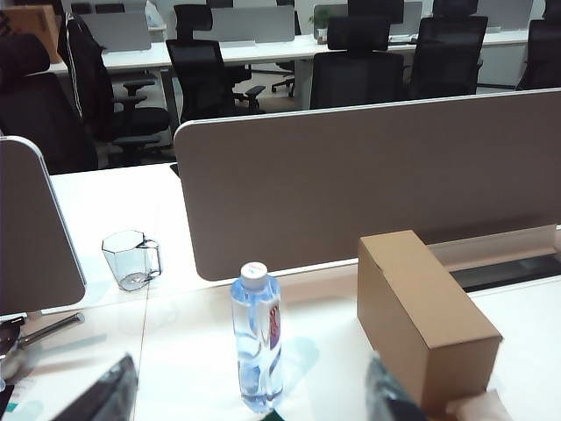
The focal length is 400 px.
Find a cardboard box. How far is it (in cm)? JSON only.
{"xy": [431, 337], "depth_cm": 45.7}
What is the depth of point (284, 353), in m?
0.66
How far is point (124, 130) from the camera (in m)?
2.97
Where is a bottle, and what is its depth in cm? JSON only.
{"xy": [256, 293], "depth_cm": 47.8}
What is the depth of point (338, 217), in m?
0.79
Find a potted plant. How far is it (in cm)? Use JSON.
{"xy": [320, 17], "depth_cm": 401.1}
